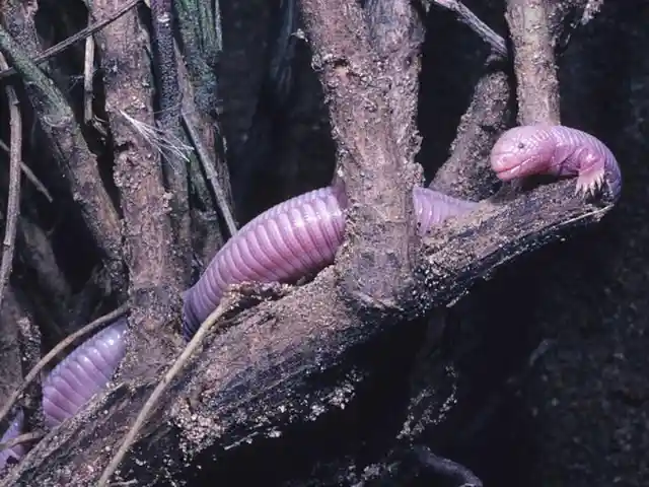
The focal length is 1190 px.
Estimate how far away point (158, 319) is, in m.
0.114
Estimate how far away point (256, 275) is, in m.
0.117
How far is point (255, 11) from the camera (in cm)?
16.2
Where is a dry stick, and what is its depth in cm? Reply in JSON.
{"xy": [211, 176], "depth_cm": 12.9}
